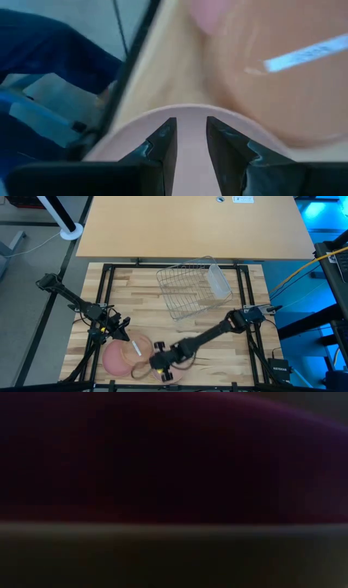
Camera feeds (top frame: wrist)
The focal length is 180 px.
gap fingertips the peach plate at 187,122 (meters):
0.081
